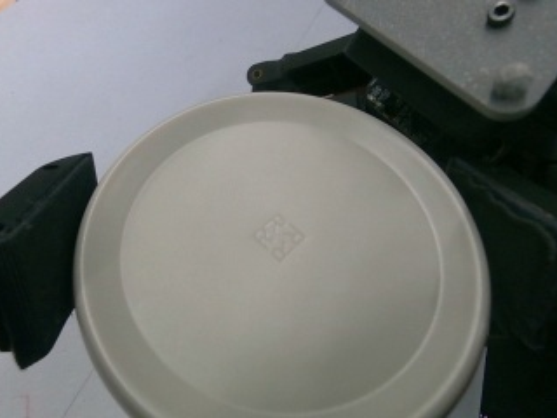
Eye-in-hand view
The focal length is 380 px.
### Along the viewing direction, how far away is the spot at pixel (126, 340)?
0.063 m

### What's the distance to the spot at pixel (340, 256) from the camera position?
0.074 m

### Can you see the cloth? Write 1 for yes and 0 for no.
0

